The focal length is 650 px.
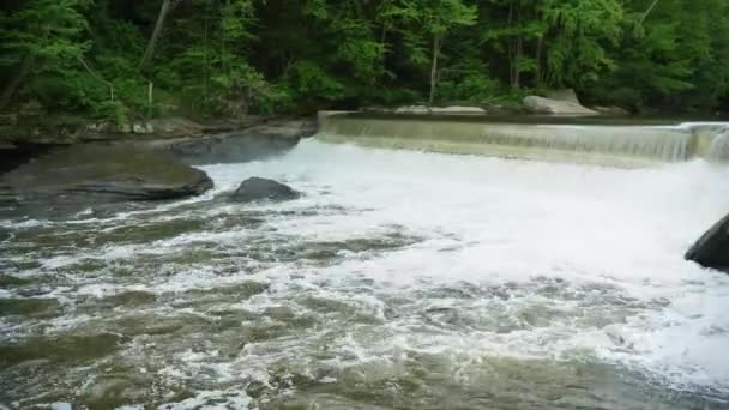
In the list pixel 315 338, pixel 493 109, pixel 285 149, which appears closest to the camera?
pixel 315 338

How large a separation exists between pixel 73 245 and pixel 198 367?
3.98m

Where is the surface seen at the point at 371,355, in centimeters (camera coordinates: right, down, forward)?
(5, 106, 456)

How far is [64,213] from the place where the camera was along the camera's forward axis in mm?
9258

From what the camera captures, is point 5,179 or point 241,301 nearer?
point 241,301

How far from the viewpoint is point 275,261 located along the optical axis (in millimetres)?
6914

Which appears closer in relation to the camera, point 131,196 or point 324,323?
point 324,323

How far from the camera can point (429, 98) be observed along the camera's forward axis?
1883 cm

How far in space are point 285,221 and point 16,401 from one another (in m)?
5.22

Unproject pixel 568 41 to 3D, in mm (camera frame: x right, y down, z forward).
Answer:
(6162, -4933, 19594)

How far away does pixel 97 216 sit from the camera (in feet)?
30.0

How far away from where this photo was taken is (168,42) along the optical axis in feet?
56.0

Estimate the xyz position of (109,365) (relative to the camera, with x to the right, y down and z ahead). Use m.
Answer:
(-1.71, 1.07, 4.36)

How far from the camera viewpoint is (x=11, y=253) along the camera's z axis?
284 inches

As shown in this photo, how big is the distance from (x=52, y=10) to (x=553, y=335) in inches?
412

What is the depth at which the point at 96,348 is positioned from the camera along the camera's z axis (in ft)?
15.2

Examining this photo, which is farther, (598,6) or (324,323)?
(598,6)

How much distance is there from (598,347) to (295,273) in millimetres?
2992

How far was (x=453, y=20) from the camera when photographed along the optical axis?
17.8 metres

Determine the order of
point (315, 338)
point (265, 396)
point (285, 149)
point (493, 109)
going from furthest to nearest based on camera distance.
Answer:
1. point (493, 109)
2. point (285, 149)
3. point (315, 338)
4. point (265, 396)

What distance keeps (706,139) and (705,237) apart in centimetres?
370

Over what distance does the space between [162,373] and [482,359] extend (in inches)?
84.7

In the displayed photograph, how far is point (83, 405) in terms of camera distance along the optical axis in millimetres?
3801
